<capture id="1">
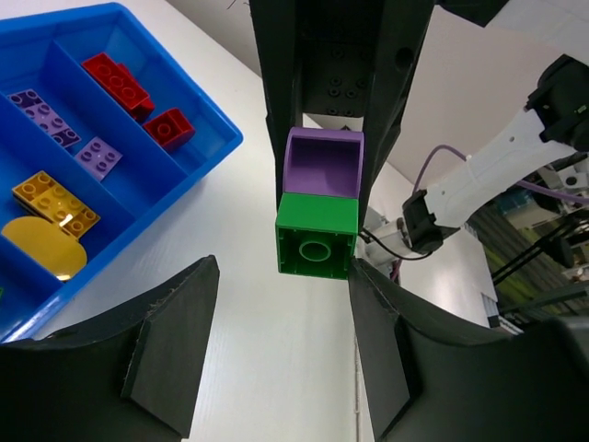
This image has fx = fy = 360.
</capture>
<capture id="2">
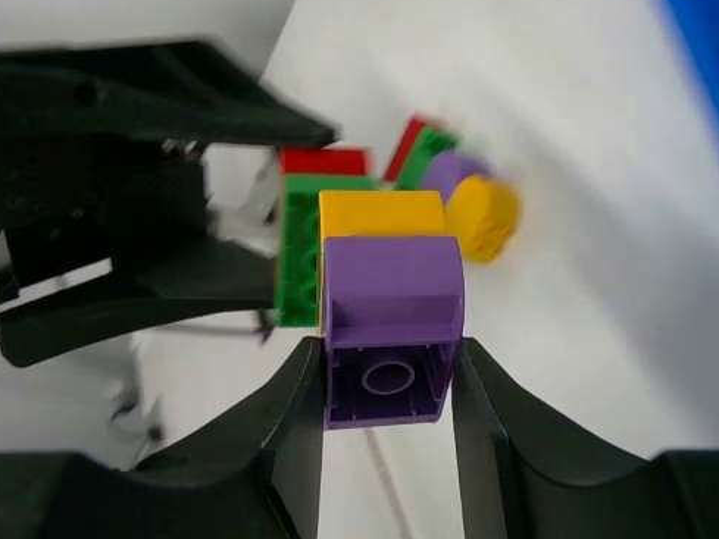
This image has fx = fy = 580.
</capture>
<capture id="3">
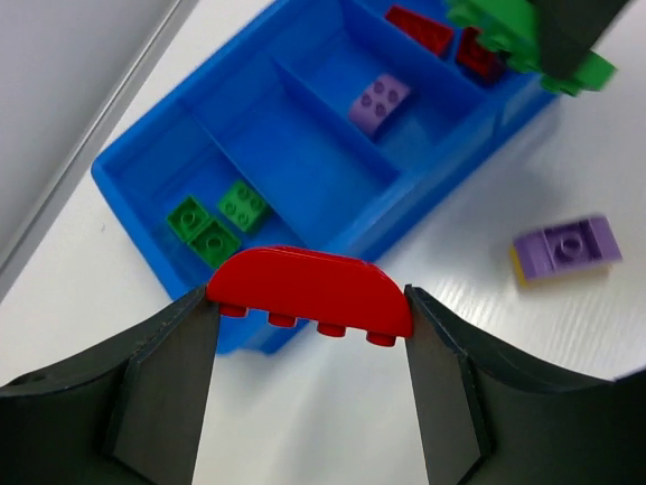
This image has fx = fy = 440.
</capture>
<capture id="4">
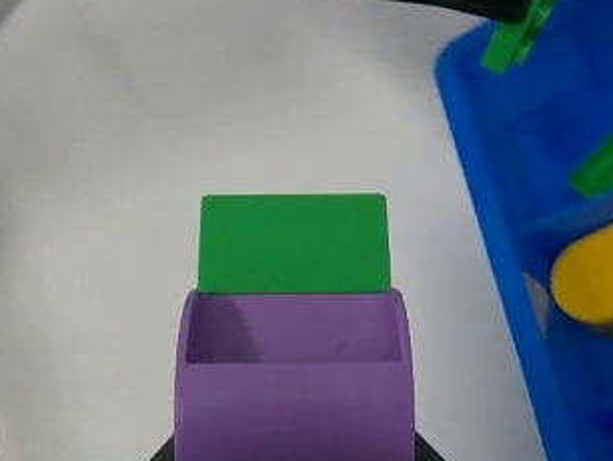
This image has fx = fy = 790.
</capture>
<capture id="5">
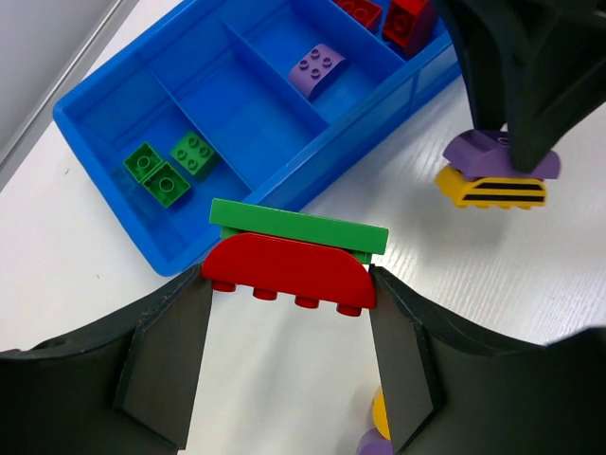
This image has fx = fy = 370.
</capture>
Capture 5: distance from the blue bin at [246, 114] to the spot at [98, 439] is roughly 13.7 inches
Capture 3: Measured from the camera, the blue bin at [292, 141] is 15.8 inches away.
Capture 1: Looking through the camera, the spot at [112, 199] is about 12.5 inches away.
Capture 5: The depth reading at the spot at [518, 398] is 2.0 inches.
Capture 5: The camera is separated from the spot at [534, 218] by 12.3 inches.
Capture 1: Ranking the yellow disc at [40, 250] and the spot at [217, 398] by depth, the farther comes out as the spot at [217, 398].
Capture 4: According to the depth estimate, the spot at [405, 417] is 4.1 inches from the camera.
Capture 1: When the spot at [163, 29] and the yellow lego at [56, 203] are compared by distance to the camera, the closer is the yellow lego at [56, 203].
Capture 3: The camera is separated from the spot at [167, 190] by 16.2 inches.
